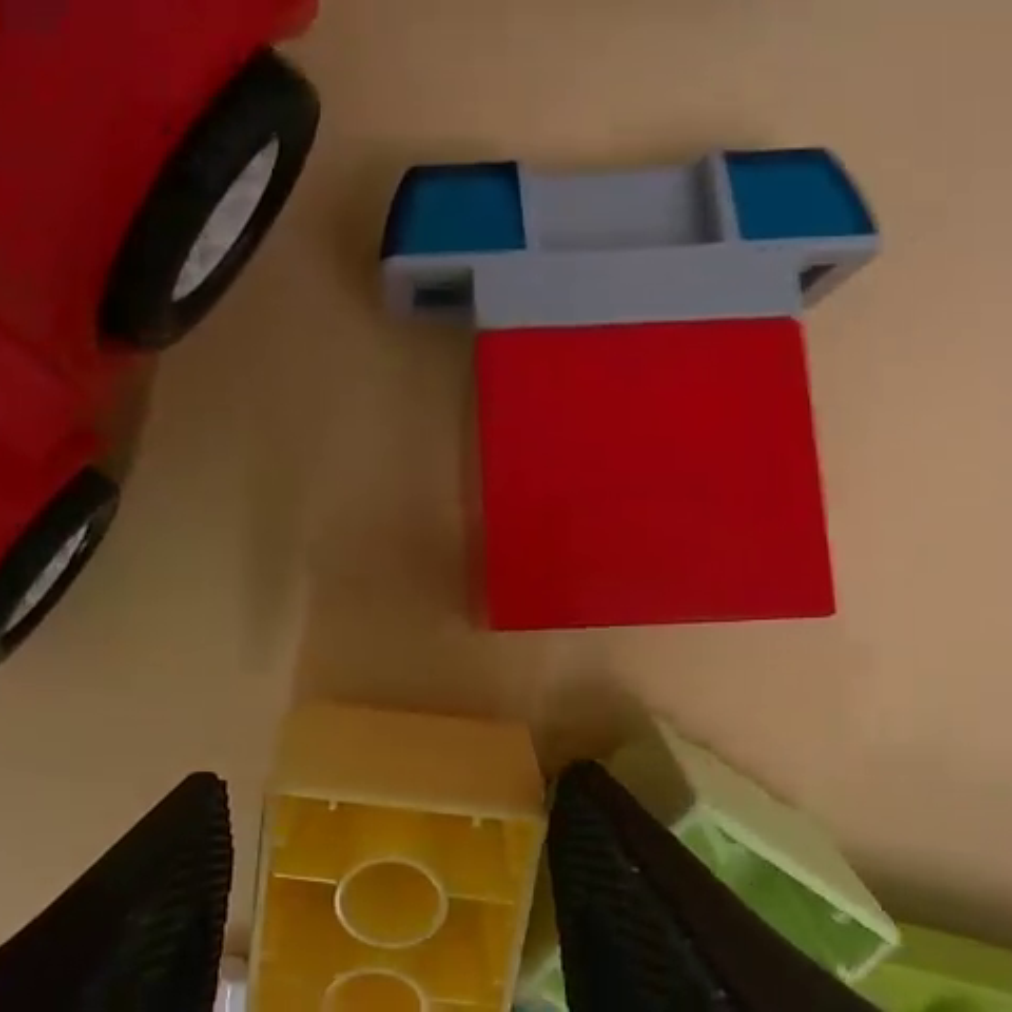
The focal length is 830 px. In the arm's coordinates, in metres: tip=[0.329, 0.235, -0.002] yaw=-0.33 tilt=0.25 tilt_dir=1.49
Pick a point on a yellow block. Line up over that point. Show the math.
Yellow block: pixel (395, 905)
Spot straight below the gripper: (395, 812)
Error right in the picture ~ 0.000 m
Error up in the picture ~ -0.013 m
Picture right, in the arm's axes = (cos(yaw), sin(yaw)) = (cos(-0.33), sin(-0.33)) = (0.946, -0.324)
Picture up, in the arm's axes = (-sin(yaw), cos(yaw)) = (0.324, 0.946)
Move = error right * picture right + error up * picture up = 0.000 * (0.946, -0.324) + (-0.013) * (0.324, 0.946) = (-0.004, -0.012) m
Target = tip + move = (0.329, 0.235) + (-0.004, -0.012) = (0.325, 0.223) m
Length of the move = sqrt((-0.004)**2 + (-0.012)**2) = 0.013 m
Lined up before the move (within 0.02 m)? 0.013 < 0.02, so yes
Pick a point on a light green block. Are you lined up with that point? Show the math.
Light green block: pixel (764, 854)
Spot straight below the gripper: (395, 812)
Error right in the picture ~ 0.041 m
Error up in the picture ~ -0.003 m
Picture right, in the arm's axes = (cos(yaw), sin(yaw)) = (cos(-0.33), sin(-0.33)) = (0.946, -0.324)
Picture up, in the arm's axes = (-sin(yaw), cos(yaw)) = (0.324, 0.946)
Move = error right * picture right + error up * picture up = 0.041 * (0.946, -0.324) + (-0.003) * (0.324, 0.946) = (0.038, -0.016) m
Target = tip + move = (0.329, 0.235) + (0.038, -0.016) = (0.367, 0.219) m
Length of the move = sqrt(0.038**2 + (-0.016)**2) = 0.041 m
Lined up (within 0.02 m)? 0.041 >= 0.02, so no
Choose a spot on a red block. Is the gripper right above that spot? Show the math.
Red block: pixel (658, 475)
Spot straight below the gripper: (395, 812)
Error right in the picture ~ 0.025 m
Error up in the picture ~ 0.040 m
Picture right, in the arm's axes = (cos(yaw), sin(yaw)) = (cos(-0.33), sin(-0.33)) = (0.946, -0.324)
Picture up, in the arm's axes = (-sin(yaw), cos(yaw)) = (0.324, 0.946)
Move = error right * picture right + error up * picture up = 0.025 * (0.946, -0.324) + 0.040 * (0.324, 0.946) = (0.037, 0.030) m
Target = tip + move = (0.329, 0.235) + (0.037, 0.030) = (0.366, 0.265) m
Length of the move = sqrt(0.037**2 + 0.030**2) = 0.048 m
Lined up (within 0.02 m)? 0.048 >= 0.02, so no
